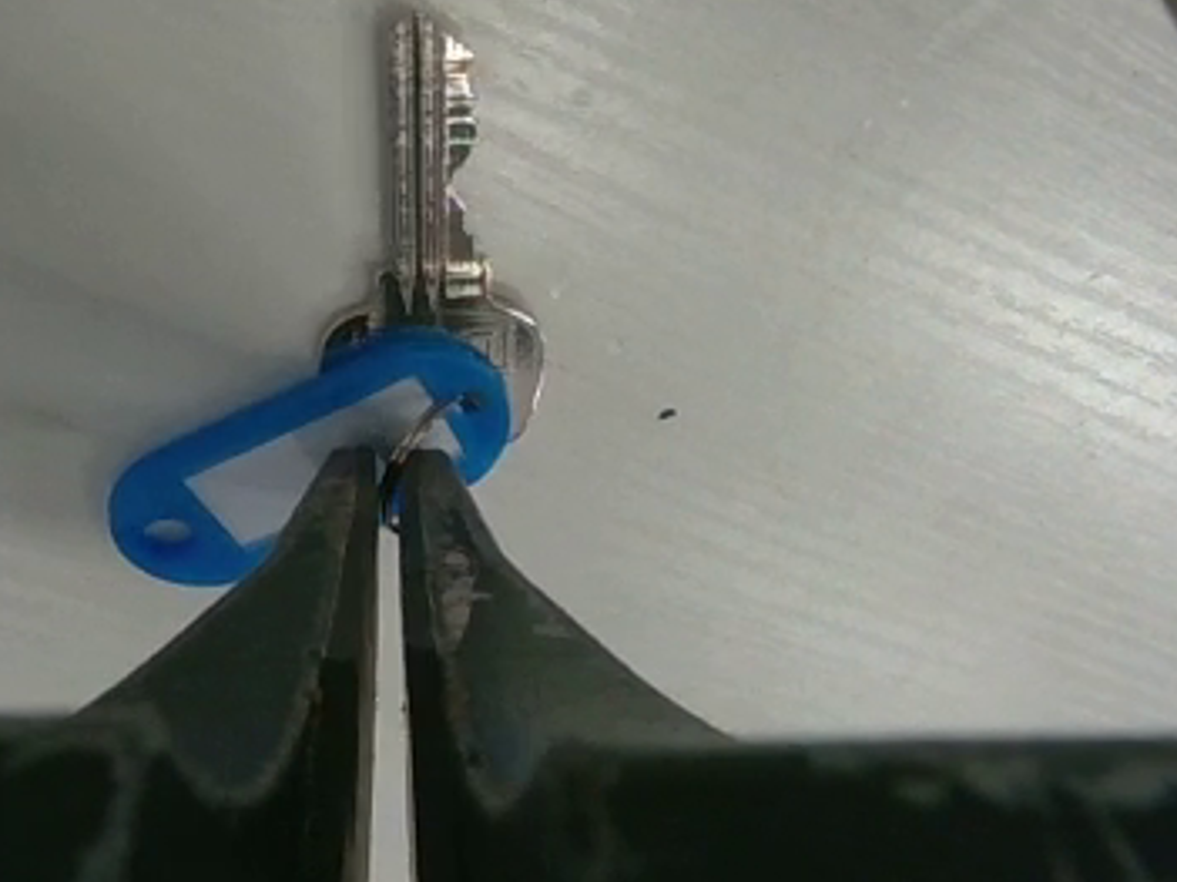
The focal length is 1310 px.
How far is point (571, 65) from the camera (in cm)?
13.0
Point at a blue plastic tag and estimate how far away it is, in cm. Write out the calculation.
Pixel: (202, 501)
Endpoints: (112, 536), (500, 377)
Size in pixels = √((500 - 112)² + (536 - 377)²) = 419 px
True size ≈ 4.9 cm
Distance = focal length × true size / size in pixels = 1310 × 4.9 / 419 = 15.3 cm
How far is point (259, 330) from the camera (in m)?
0.14
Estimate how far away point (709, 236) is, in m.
0.14
